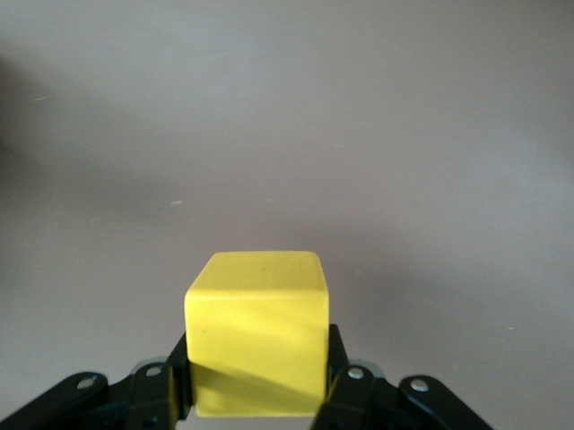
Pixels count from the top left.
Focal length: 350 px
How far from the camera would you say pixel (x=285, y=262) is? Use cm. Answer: approximately 15.2 centimetres
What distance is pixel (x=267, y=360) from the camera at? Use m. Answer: approximately 0.120 metres
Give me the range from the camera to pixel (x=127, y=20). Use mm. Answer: approximately 352 millimetres
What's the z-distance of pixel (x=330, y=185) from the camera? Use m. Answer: approximately 0.375 metres
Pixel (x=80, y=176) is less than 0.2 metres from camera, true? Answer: no
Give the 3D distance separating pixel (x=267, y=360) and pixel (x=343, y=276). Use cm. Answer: approximately 28.6 centimetres
